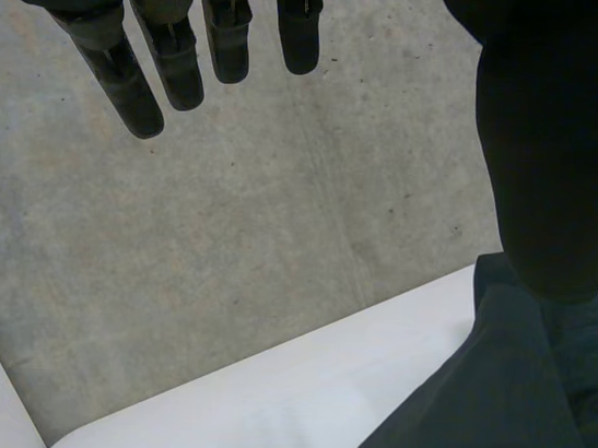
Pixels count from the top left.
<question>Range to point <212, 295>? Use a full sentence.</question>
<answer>Judging by eye, point <212, 295> is 711 mm from the camera.</answer>
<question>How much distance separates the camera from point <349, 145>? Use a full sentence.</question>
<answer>The distance from the camera to point <349, 145> comes out to 725 mm.</answer>
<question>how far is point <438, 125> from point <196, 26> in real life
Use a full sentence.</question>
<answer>From point <196, 26> to point <438, 125> it is 431 mm.</answer>
